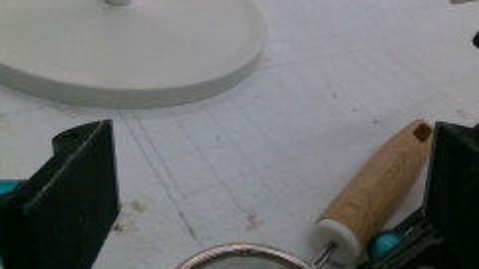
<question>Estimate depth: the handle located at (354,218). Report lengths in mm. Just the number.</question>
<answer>178</answer>
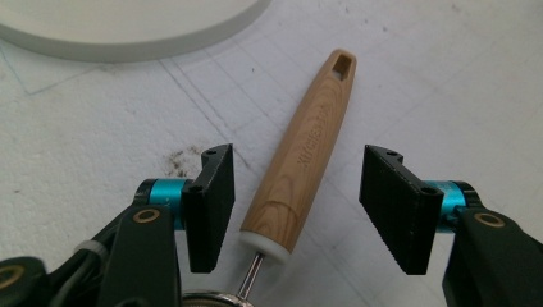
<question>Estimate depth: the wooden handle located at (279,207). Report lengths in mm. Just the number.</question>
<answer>105</answer>
